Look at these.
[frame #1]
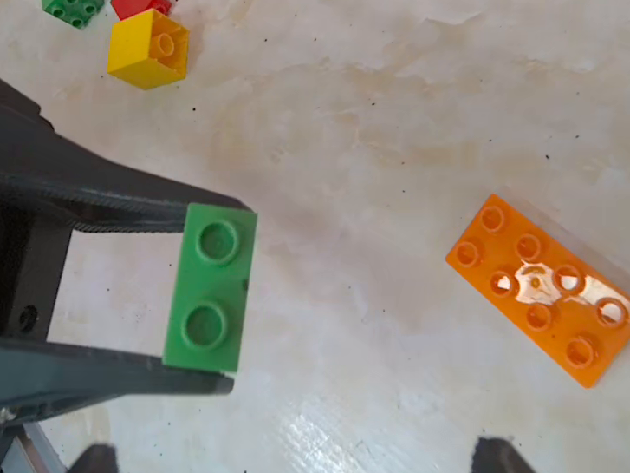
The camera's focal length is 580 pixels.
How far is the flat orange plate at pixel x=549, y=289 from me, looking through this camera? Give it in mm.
218 millimeters
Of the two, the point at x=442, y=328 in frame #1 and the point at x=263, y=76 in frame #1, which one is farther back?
the point at x=263, y=76 in frame #1
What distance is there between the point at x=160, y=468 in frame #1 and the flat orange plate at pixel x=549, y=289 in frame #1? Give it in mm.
211 millimeters
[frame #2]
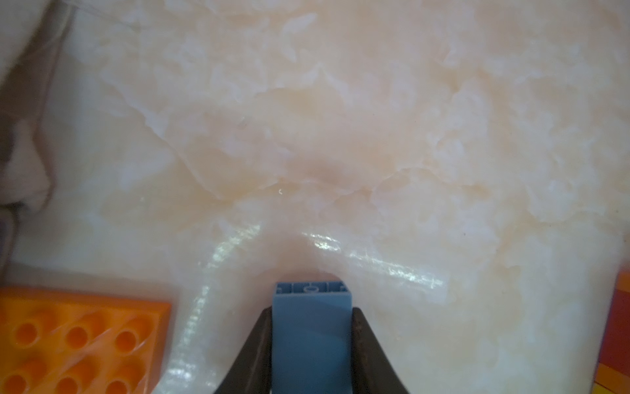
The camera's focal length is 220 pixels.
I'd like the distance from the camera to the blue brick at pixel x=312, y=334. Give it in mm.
80 millimeters
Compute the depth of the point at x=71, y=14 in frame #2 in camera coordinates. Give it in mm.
96 millimeters
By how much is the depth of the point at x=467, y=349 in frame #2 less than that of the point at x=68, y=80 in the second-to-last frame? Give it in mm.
313 millimeters
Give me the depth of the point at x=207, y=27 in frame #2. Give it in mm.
104 millimeters
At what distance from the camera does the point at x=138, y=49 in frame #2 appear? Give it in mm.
99 millimeters
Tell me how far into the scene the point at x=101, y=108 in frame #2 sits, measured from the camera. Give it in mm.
96 millimeters
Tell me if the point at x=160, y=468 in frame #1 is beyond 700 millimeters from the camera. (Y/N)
N
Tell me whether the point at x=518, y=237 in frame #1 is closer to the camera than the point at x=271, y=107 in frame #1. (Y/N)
Y
